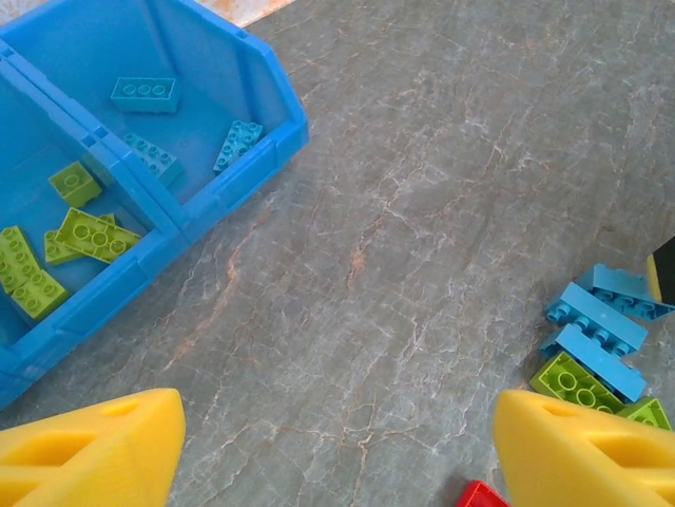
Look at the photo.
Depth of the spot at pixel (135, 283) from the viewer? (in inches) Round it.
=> Estimated at 13 inches.
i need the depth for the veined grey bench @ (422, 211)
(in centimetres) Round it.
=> 40 centimetres, roughly.
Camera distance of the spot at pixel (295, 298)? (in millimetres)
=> Depth: 361 millimetres.
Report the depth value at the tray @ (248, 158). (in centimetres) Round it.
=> The depth is 36 centimetres.
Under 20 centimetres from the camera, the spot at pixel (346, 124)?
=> no
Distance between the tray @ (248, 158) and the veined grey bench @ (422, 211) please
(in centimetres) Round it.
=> Around 17 centimetres.
